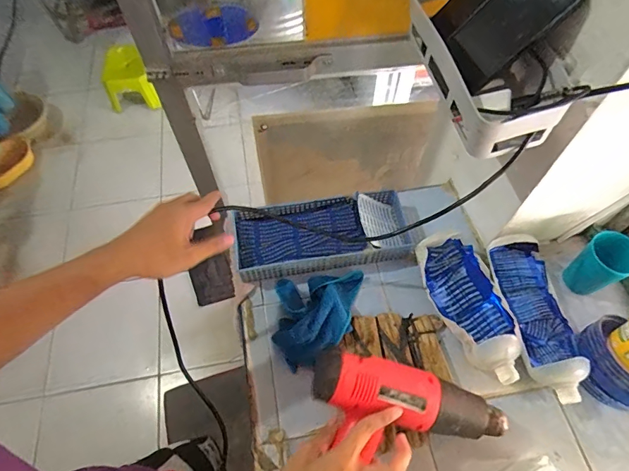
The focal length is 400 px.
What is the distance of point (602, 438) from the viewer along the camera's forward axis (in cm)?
55.2

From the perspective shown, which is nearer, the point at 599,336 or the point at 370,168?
the point at 599,336

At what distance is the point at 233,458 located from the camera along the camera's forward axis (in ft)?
4.21

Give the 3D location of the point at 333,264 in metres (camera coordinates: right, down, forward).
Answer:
(0.033, 0.048, 0.676)

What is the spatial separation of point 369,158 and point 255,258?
1.398ft

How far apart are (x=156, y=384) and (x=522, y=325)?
1.25 meters

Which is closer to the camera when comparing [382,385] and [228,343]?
[382,385]

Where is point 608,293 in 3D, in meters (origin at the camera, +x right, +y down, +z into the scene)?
(0.478, 0.095, 0.655)

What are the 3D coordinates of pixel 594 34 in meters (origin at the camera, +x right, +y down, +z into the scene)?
(0.284, -0.205, 0.409)

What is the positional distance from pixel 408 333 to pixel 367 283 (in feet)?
0.36

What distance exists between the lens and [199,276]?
1.51 metres

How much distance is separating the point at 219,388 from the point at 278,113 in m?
1.01

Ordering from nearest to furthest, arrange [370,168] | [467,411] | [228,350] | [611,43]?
[611,43], [467,411], [370,168], [228,350]

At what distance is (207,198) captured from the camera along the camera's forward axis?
19.90 inches

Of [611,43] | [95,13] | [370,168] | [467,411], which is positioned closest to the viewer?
[611,43]

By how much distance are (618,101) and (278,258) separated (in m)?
0.49

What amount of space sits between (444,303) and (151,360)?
1.17 metres

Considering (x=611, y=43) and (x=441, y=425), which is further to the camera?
(x=441, y=425)

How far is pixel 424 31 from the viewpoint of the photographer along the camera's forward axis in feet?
1.79

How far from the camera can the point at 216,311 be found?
1.56 metres

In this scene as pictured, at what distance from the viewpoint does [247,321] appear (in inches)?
25.19

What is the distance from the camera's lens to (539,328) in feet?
1.95

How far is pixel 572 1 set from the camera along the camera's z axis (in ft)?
1.35
